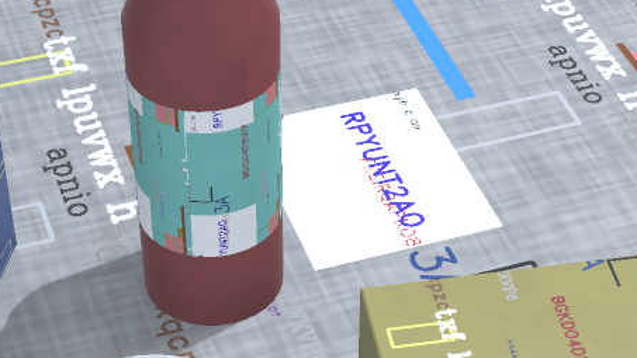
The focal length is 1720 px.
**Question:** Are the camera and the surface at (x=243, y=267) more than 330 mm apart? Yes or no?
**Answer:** Yes

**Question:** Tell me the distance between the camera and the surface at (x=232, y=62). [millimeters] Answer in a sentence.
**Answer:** It's 639 mm away.

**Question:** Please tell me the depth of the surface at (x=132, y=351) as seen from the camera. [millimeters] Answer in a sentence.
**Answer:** It's roughly 714 mm from the lens.

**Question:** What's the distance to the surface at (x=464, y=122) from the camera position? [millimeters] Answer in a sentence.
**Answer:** I'd estimate 829 mm.

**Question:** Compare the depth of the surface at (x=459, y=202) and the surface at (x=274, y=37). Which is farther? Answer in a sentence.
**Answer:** My answer is the surface at (x=459, y=202).

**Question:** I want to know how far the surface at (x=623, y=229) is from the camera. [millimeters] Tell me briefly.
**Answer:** Roughly 772 mm from the viewpoint.

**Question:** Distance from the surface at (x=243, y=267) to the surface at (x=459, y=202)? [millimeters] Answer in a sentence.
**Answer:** They're about 125 mm apart.

